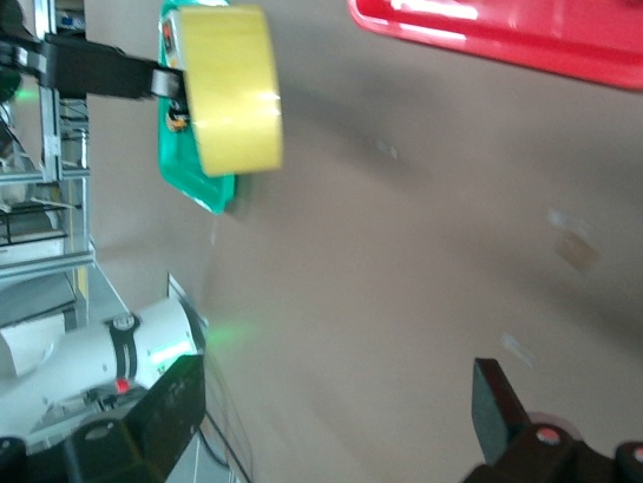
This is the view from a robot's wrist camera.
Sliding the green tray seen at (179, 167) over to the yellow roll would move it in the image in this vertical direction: up.
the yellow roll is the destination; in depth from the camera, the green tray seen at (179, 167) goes closer
